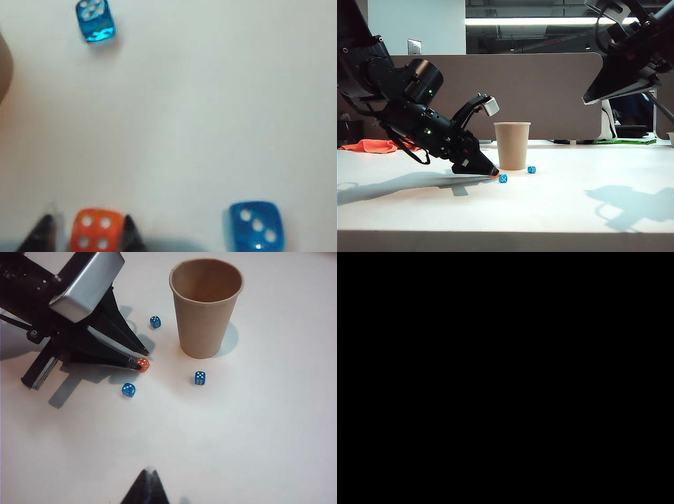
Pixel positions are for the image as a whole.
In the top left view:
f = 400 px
Query: Report the horizontal and vertical correction that brings the gripper in line with the small orange die at (95, 235).
Result: Right 0.2 cm and down 0.5 cm.
